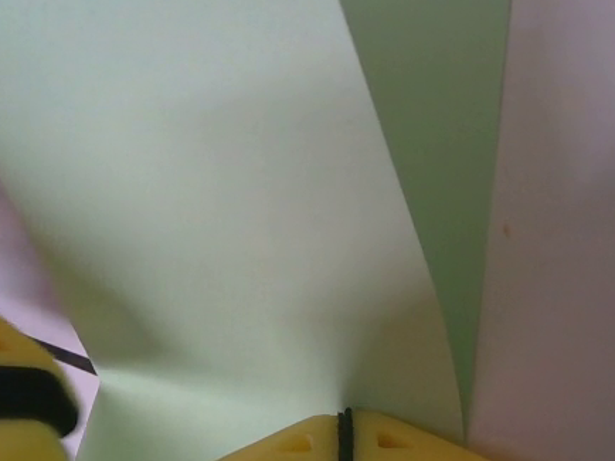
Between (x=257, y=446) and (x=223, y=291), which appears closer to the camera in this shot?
(x=257, y=446)

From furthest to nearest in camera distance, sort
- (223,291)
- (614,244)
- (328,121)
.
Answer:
1. (223,291)
2. (328,121)
3. (614,244)

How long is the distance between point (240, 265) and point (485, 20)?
0.058 m

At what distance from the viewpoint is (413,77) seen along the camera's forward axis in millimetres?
79

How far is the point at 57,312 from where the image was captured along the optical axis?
0.529 feet

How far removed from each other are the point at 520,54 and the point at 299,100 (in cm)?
3.4

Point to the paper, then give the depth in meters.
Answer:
[194, 178], 0.108 meters

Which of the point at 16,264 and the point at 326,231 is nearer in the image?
the point at 326,231

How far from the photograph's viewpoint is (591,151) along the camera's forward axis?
2.67 inches

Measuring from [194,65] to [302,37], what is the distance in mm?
26

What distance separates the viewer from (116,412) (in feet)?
0.466

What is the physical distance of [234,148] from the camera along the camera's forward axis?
10.0 cm

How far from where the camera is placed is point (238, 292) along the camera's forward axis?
4.15 inches

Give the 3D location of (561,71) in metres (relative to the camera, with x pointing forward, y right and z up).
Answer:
(0.069, 0.032, 0.020)

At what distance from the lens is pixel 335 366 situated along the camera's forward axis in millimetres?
94

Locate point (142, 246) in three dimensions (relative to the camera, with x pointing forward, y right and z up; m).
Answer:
(0.124, -0.036, -0.003)

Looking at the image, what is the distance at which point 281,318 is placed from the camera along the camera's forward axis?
0.327 feet
